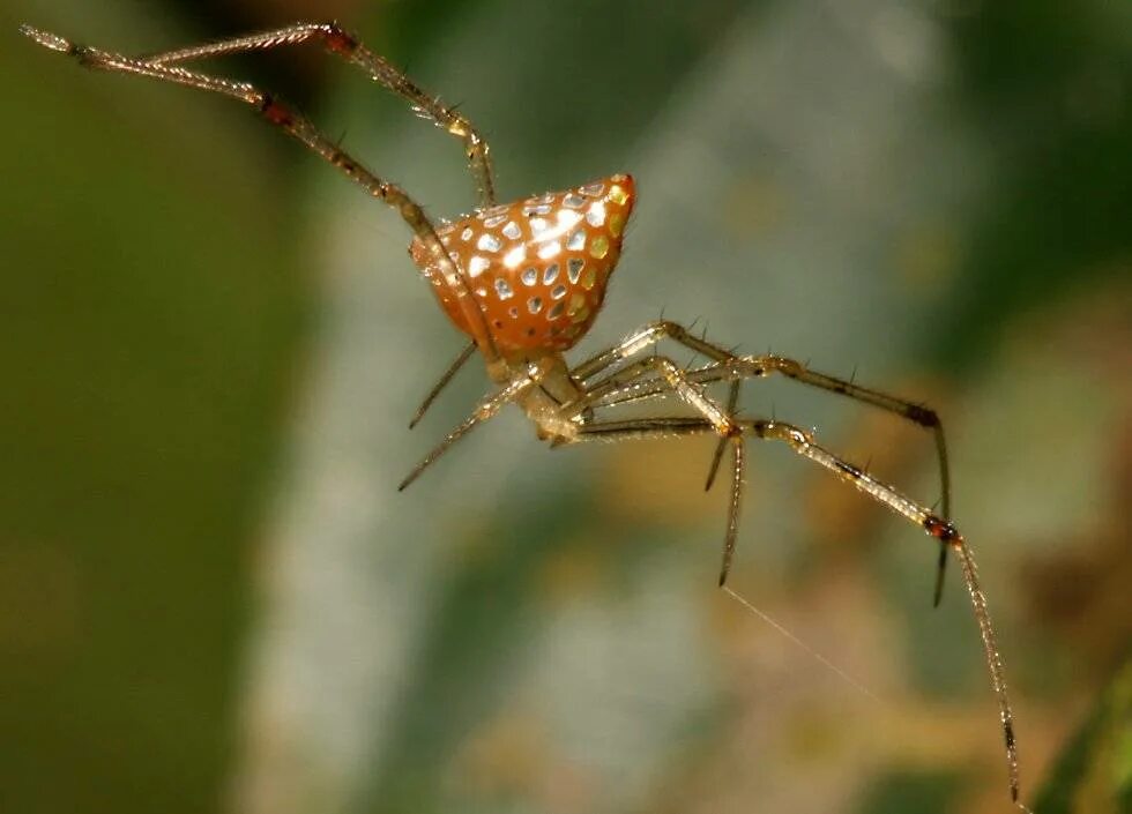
**Question:** how long the spider in real life
Give it in cm.
**Answer:** 1.6

**Question:** Depth reading at the spider? Give it in cm.
**Answer:** 2.4

